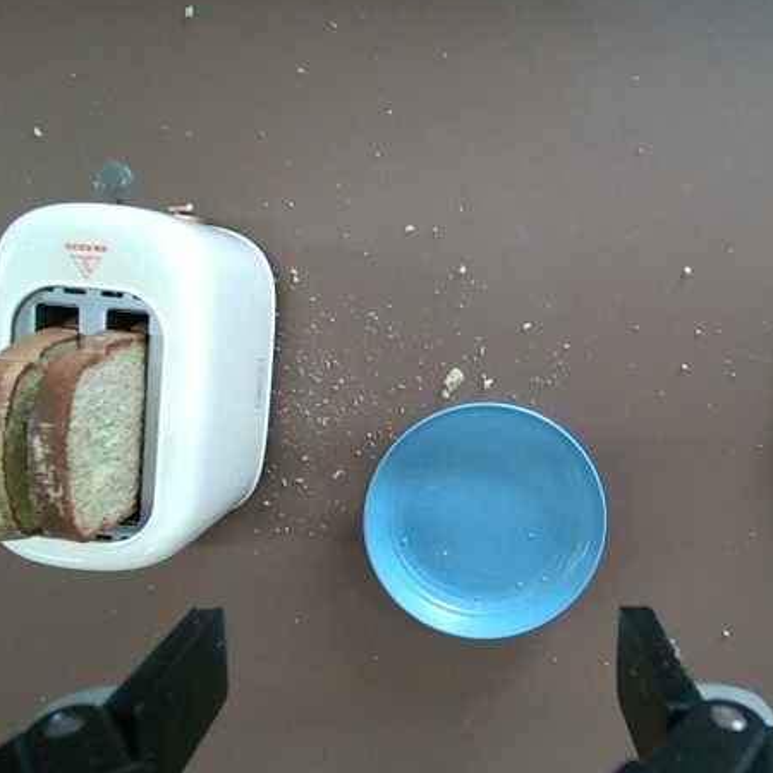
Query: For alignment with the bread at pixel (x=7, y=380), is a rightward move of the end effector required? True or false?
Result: False
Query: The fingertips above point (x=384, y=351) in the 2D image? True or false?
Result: False.
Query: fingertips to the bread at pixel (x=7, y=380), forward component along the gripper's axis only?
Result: That'd be 171 mm.
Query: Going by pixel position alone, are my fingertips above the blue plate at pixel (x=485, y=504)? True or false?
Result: False.
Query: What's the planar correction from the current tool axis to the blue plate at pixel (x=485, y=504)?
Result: Shift 25 mm to the right and 85 mm down.
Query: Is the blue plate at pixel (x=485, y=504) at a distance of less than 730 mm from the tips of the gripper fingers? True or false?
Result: True
